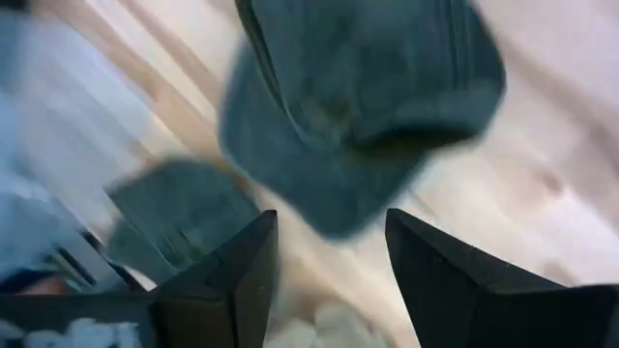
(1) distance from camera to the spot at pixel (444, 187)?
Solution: 26.1 cm
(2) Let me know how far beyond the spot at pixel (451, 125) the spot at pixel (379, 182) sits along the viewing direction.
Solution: 4.3 cm
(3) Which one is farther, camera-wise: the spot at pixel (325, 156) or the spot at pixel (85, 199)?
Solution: the spot at pixel (85, 199)
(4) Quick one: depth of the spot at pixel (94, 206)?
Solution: 42.4 cm
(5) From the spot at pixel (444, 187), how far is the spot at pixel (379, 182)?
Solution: 5.3 cm
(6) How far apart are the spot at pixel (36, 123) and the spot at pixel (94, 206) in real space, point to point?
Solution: 13.1 cm
